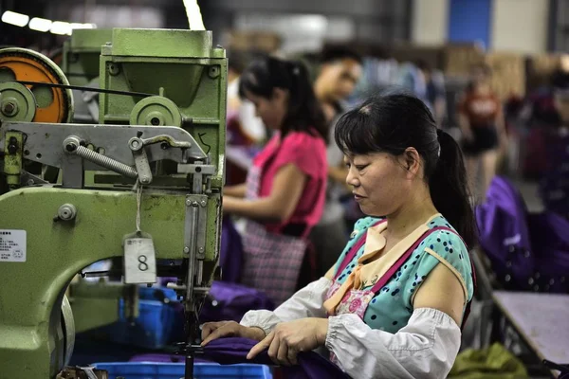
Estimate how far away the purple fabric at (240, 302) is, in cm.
309.0
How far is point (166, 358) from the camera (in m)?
2.561
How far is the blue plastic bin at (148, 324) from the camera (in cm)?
289.6
